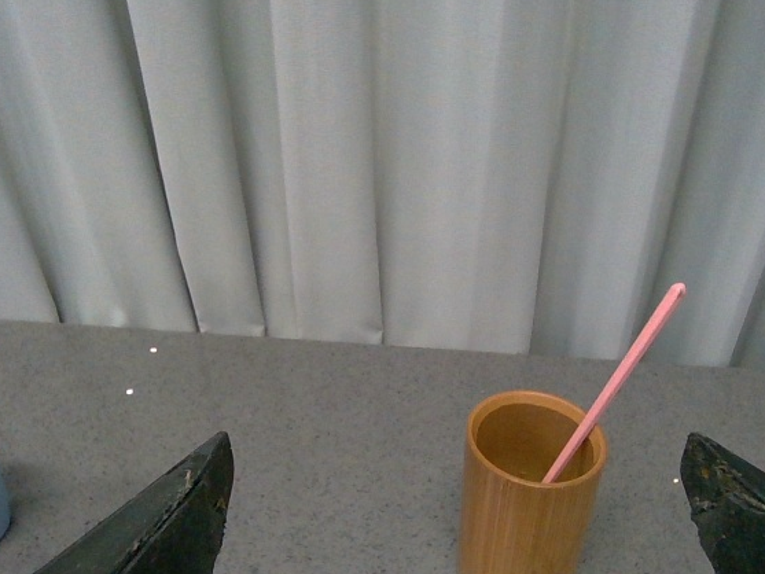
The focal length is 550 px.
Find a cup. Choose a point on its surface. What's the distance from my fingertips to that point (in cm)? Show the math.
Where the fingertips would meet: pixel (444, 446), depth: about 10.0 cm
Cup: pixel (525, 526), depth: about 31.0 cm
Ahead = object depth - fingertip depth = 31.0 - 10.0 = 21.0 cm
Right of the fingertips: about 6.2 cm
Down from the fingertips: about 9.3 cm
Distance = sqrt(ahead^2 + right^2 + down^2) = sqrt(21.0^2 + 6.2^2 + 9.3^2) = 23.8 cm
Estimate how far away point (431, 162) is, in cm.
53.8
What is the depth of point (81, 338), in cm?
64.4
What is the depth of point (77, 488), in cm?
45.4
